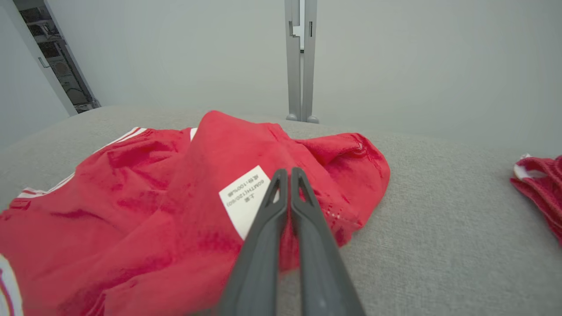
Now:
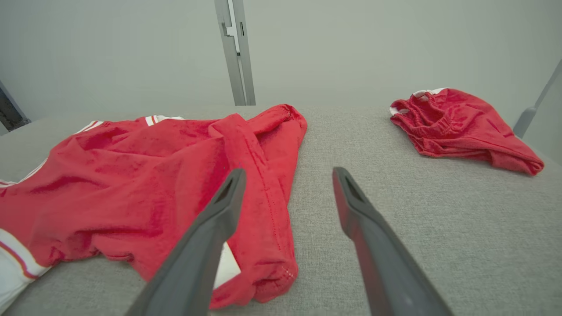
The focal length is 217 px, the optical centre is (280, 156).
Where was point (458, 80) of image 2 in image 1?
out of view
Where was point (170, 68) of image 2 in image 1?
[227, 65]
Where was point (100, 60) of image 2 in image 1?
[162, 51]
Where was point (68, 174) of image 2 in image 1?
[85, 208]
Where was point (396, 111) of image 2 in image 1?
[524, 173]
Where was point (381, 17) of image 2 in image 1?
[492, 27]
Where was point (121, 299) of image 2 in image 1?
out of view
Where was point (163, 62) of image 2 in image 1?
[221, 59]
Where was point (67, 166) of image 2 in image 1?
[86, 196]
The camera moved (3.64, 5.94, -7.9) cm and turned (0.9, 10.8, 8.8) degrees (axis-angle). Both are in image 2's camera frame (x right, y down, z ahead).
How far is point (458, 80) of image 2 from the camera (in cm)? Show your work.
In image 1: out of view, so can't triangulate
Depth by eye ≈ 68.4 cm
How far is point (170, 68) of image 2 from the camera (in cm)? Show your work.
In image 1: (227, 65)
Lens distortion: small
With the camera's turn undone = (227, 65) rotated by (-0.9, -10.8, -8.8) degrees = (167, 75)
Shift in y = 75 - 68 = 7 px, too small to triangulate
Depth by eye ≈ 73.7 cm
